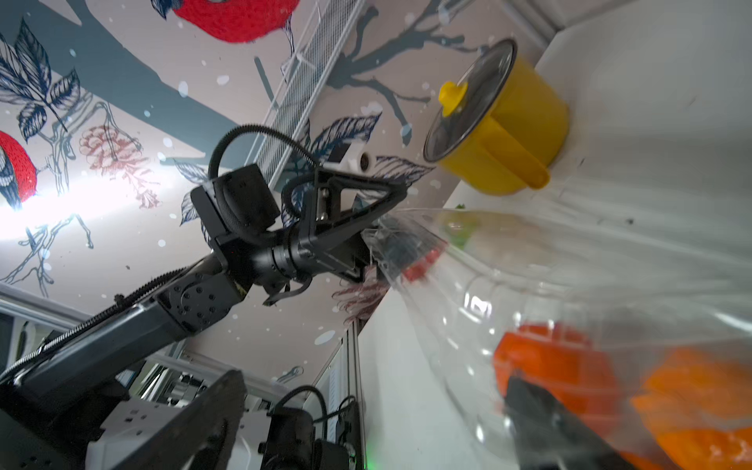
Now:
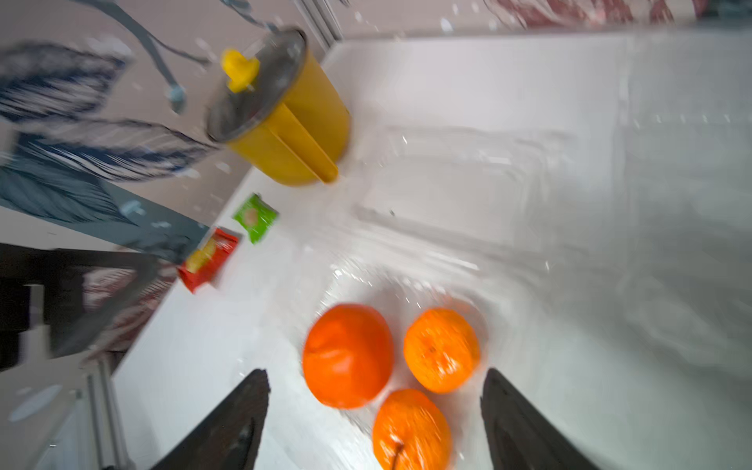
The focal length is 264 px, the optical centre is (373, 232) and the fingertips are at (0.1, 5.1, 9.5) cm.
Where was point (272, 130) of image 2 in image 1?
[478, 143]
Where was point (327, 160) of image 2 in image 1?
[537, 164]
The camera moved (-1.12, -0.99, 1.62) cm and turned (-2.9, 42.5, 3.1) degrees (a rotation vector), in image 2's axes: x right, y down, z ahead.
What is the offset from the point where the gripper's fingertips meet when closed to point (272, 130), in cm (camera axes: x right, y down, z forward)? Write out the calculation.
Match in image 1: (478, 143)
Lens distortion: small
Corrected for the turn = (478, 143) rotated by (2.9, -42.5, -3.1) degrees = (267, 127)
Parallax in x = 267 - 272 = -5 px, too small to triangulate
Depth ≈ 28.2 cm
Right of the camera ≈ -10.9 cm
Down from the camera ≈ -10.2 cm
From the fingertips = (right, down, depth) - fingertips = (-10.9, -10.2, 28.2) - (0.1, 5.1, 9.5) = (-11.0, -15.3, 18.7) cm
Is that point where the fingertips would close? no
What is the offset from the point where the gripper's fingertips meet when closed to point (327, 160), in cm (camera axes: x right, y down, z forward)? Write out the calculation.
Match in image 1: (537, 164)
Lens distortion: small
Corrected for the turn = (537, 164) rotated by (2.9, -42.5, -3.1) degrees = (320, 156)
Parallax in x = 320 - 327 = -7 px, too small to triangulate
Depth ≈ 31.7 cm
Right of the camera ≈ -5.6 cm
Down from the camera ≈ -8.0 cm
From the fingertips = (right, down, depth) - fingertips = (-5.6, -8.0, 31.7) - (0.1, 5.1, 9.5) = (-5.7, -13.1, 22.2) cm
Is that point where the fingertips would close? no
